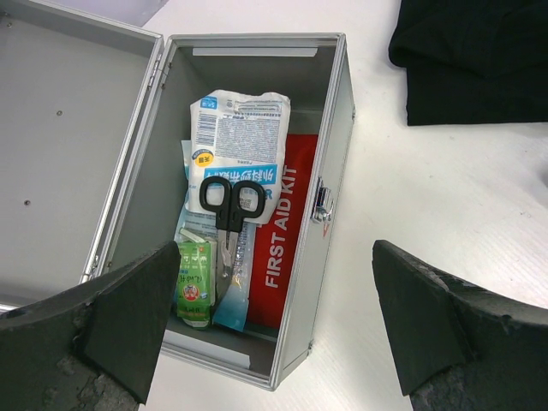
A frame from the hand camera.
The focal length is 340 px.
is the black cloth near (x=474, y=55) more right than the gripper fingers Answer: yes
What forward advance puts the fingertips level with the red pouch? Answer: Something like 9.3 cm.
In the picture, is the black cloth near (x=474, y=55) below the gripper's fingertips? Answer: No.
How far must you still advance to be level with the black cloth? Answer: Something like 21.6 cm.
